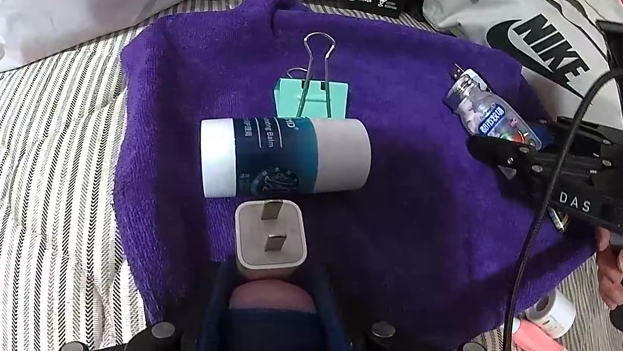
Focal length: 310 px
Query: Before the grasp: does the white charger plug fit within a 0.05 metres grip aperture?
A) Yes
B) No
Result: A
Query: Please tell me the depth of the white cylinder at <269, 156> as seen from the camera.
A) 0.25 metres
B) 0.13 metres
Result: B
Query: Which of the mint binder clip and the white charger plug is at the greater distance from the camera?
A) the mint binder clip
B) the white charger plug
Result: A
